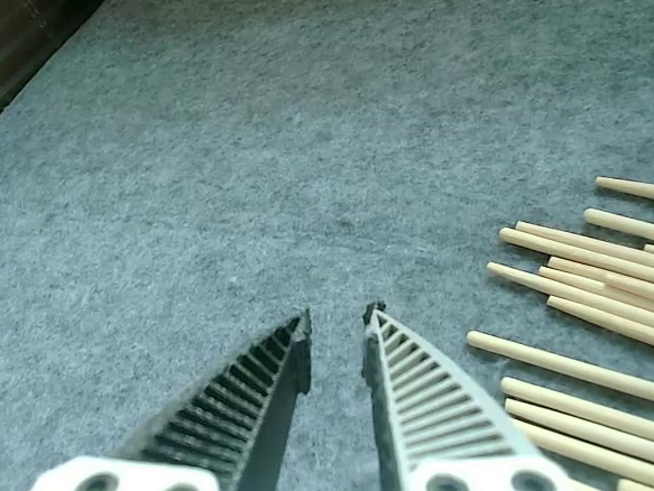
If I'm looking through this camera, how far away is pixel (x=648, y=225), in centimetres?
18.8
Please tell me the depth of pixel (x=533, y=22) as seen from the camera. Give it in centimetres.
28.1
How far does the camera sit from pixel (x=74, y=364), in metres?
0.246
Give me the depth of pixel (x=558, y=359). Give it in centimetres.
17.2
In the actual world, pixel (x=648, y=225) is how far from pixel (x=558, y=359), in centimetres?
6.3
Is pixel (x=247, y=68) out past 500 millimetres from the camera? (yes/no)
No.
